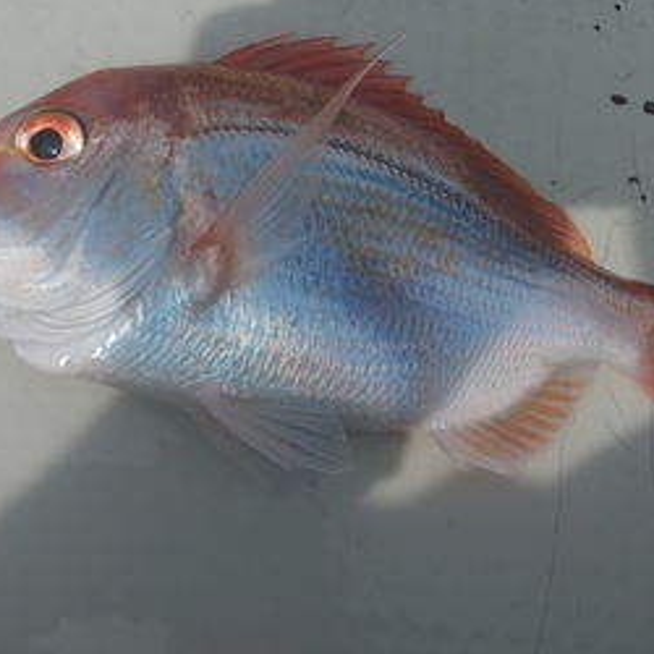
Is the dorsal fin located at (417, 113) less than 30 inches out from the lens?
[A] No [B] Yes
[B] Yes
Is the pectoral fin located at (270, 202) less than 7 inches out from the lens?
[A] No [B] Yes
[A] No
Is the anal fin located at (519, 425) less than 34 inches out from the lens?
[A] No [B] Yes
[B] Yes
